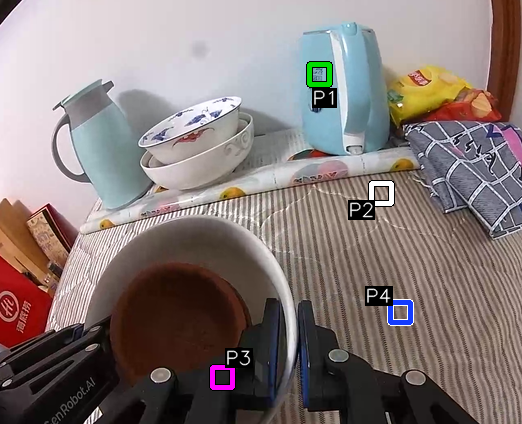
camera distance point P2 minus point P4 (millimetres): 113
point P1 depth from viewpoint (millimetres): 305
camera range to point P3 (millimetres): 63
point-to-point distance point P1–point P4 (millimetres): 312
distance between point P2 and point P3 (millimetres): 307
